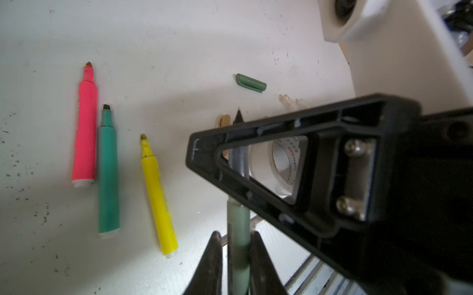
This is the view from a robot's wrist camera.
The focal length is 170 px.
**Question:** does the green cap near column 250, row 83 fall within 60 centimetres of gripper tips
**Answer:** yes

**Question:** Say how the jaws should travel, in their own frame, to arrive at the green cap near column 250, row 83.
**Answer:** right by 2.9 centimetres, up by 5.3 centimetres, forward by 23.5 centimetres

